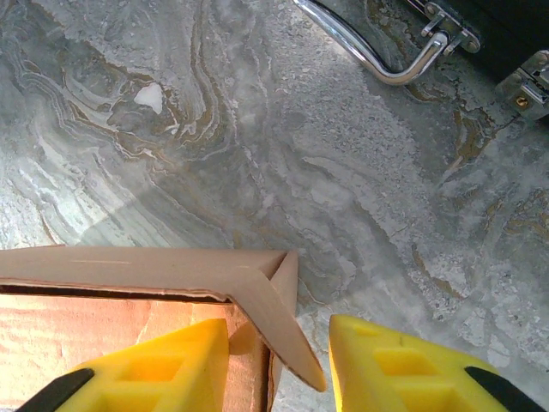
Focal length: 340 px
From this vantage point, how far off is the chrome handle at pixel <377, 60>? Roughly 7.5 in from the viewpoint.
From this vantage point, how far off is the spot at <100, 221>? Roughly 8.6 in from the viewpoint.
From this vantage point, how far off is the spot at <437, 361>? Roughly 2.6 in from the viewpoint.
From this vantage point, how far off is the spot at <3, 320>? Roughly 5.1 in from the viewpoint.
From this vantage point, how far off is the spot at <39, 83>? Roughly 9.2 in from the viewpoint.
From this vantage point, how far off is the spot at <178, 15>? Roughly 8.7 in from the viewpoint.
